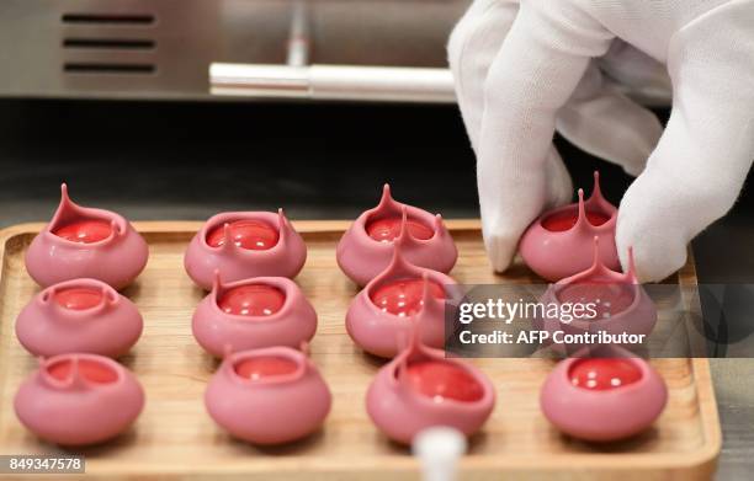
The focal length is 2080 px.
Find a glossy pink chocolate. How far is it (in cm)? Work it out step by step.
Location: (79, 400)
Edge pixels: (14, 404), (143, 395)
Apparent size = sqrt((143 - 14)^2 + (404 - 395)^2) = 129 px
Real size: about 3.5 cm
Depth = focal length * real size / apparent size = 2080 * 3.5 / 129 = 56.4 cm
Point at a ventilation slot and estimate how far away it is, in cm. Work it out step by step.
Location: (109, 19)
Edge pixels: (62, 19), (154, 20)
Apparent size = sqrt((154 - 62)^2 + (20 - 19)^2) = 92 px
Real size: about 3.1 cm
Depth = focal length * real size / apparent size = 2080 * 3.1 / 92 = 70.1 cm
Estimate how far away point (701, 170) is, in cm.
59.5
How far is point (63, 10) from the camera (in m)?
0.702
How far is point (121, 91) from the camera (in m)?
0.716
